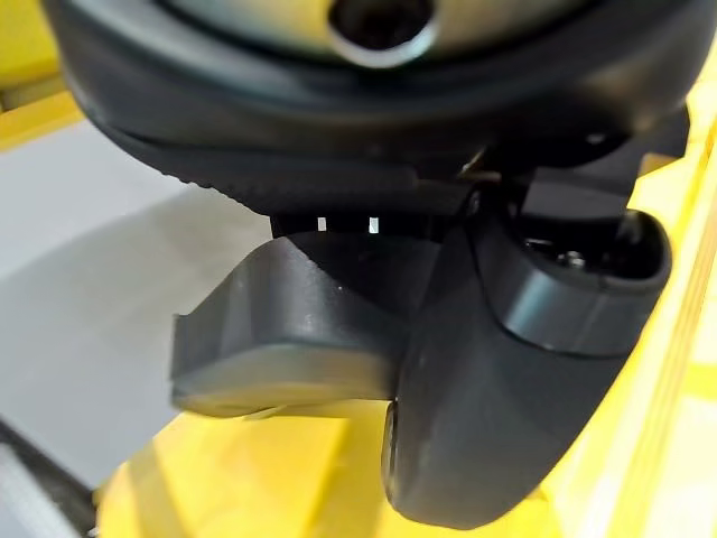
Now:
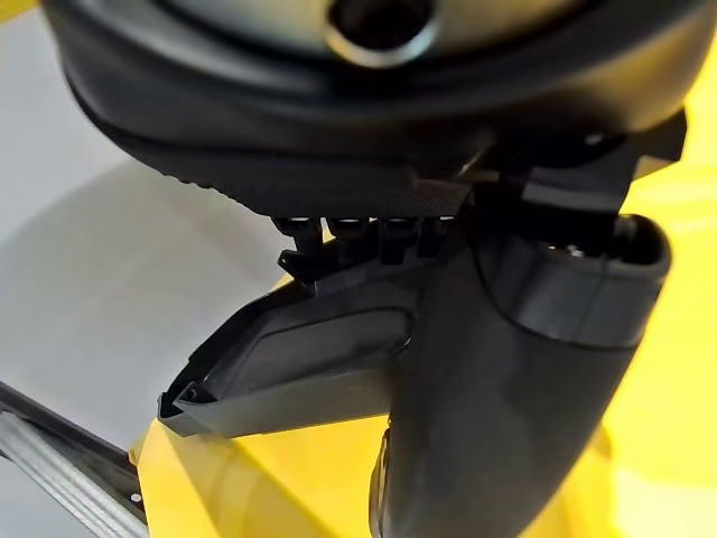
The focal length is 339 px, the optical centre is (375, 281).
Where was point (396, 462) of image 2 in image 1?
on the gripper
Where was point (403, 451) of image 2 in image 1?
on the gripper
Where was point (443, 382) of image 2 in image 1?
on the gripper
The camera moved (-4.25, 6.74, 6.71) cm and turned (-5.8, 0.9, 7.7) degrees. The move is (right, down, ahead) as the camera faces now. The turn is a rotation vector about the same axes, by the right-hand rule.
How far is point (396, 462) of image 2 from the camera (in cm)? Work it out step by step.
In image 1: it moves with the camera, so can't triangulate
Depth ≈ 7.7 cm
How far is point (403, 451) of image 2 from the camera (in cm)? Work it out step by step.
In image 1: it moves with the camera, so can't triangulate
Depth ≈ 7.3 cm
